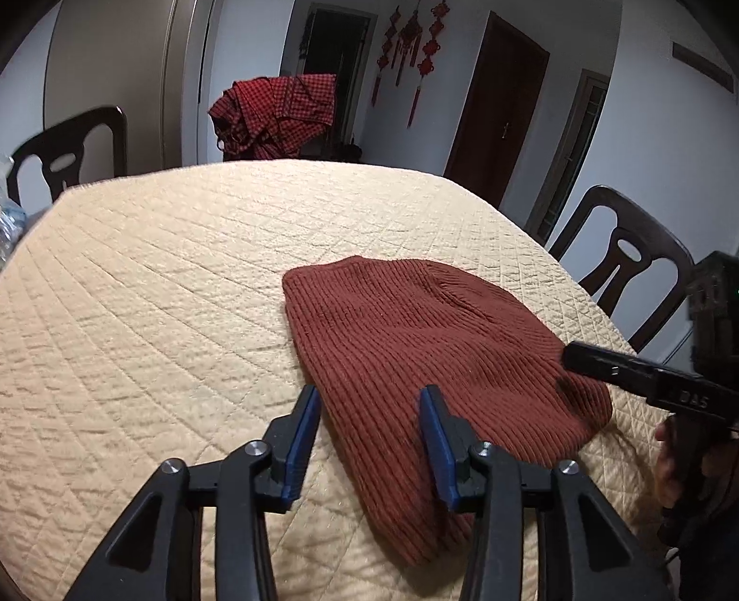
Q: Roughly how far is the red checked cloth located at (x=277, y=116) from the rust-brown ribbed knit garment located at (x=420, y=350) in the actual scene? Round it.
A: 104 cm
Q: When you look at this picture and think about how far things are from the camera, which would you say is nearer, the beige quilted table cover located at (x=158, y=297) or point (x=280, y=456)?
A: point (x=280, y=456)
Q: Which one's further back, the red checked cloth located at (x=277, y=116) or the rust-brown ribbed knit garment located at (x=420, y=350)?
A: the red checked cloth
